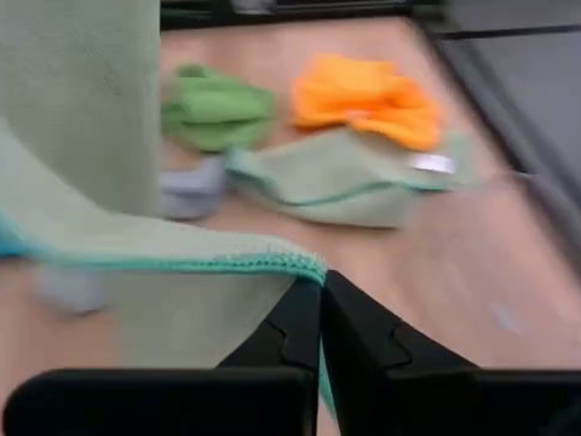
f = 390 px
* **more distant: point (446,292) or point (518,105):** point (518,105)
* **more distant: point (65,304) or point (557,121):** point (557,121)
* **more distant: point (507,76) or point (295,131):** point (507,76)
